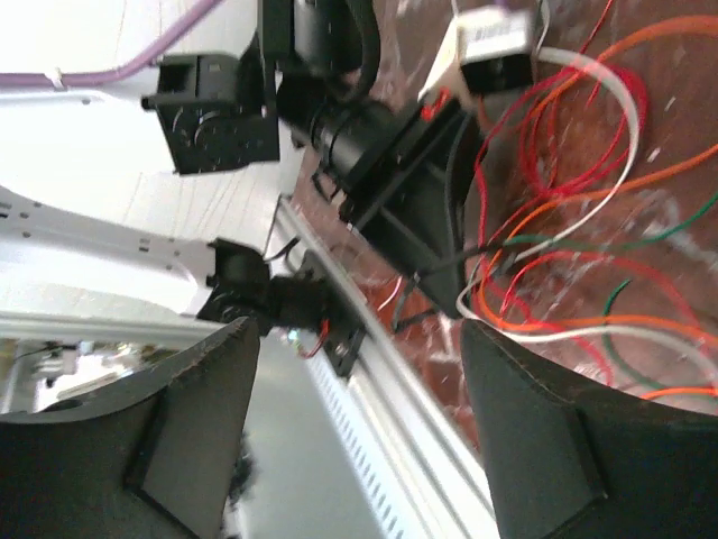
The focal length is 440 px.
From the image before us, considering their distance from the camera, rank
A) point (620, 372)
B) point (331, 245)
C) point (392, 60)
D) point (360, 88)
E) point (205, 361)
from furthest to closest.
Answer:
1. point (331, 245)
2. point (392, 60)
3. point (360, 88)
4. point (620, 372)
5. point (205, 361)

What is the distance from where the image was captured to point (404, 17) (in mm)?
455

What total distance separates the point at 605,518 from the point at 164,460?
0.264 ft

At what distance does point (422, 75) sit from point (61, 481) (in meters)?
0.420

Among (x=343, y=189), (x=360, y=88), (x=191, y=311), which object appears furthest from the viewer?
(x=191, y=311)

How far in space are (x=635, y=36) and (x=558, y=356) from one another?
0.570ft

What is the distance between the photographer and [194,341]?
0.807 metres

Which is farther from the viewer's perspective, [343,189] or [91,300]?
[91,300]

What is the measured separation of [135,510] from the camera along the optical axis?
79mm

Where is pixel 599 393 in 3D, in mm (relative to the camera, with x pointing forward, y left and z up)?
(82, -44, -23)

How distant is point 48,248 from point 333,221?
0.297m

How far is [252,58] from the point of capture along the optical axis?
0.317m

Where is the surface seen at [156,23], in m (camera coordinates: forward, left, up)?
(0.581, 0.274, 0.333)

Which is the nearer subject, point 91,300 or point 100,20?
point 100,20

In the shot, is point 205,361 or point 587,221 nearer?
point 205,361

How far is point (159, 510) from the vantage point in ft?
0.287

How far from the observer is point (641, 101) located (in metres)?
0.220

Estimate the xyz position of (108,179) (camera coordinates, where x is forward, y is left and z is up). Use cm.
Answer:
(66.1, 38.4, 14.2)

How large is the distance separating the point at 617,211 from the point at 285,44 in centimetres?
21.4

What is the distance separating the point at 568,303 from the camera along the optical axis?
0.242 m

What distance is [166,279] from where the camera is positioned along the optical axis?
0.396m

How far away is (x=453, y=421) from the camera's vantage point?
0.310 meters

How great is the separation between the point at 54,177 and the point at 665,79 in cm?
73.3
